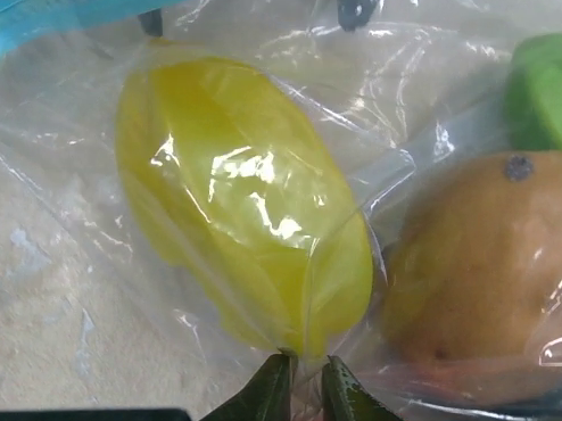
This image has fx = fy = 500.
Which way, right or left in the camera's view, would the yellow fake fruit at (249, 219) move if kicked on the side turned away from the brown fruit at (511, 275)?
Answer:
right
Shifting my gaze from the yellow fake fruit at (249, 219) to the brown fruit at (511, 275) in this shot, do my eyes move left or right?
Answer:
right
